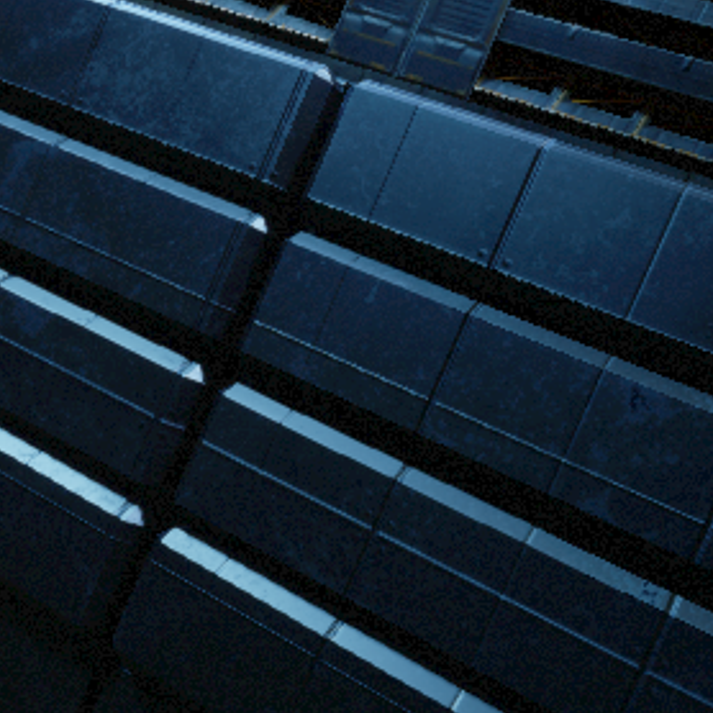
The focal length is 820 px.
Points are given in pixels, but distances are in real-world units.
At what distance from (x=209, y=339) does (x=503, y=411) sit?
182 centimetres

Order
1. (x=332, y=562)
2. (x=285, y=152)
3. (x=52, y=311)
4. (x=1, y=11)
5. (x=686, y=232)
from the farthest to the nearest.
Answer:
(x=1, y=11)
(x=52, y=311)
(x=285, y=152)
(x=332, y=562)
(x=686, y=232)

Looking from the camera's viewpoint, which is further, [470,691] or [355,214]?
[355,214]

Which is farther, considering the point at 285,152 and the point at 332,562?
the point at 285,152

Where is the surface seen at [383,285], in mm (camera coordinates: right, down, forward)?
(163, -371, 4496)

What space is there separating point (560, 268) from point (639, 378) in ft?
2.26

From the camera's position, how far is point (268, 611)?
14.6 ft

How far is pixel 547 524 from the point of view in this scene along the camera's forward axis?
13.7ft

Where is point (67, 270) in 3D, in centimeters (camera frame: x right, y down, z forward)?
(-176, -51, 531)

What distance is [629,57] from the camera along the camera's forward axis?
15.2 ft

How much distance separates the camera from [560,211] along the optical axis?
419 centimetres

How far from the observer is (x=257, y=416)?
4661mm

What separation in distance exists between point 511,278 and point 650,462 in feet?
3.85

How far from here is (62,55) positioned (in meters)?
5.57

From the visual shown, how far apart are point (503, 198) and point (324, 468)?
172cm

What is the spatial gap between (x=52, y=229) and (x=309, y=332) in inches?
75.7

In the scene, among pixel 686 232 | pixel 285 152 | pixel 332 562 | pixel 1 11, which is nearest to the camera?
pixel 686 232

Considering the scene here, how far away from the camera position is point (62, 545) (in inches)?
198

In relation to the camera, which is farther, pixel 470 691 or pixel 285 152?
pixel 285 152

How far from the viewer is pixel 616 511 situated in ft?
12.6

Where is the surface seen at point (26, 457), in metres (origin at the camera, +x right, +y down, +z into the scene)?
(-2.02, 0.65, 5.25)

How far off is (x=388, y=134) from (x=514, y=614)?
2.65 meters

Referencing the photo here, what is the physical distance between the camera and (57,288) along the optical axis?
5591 millimetres
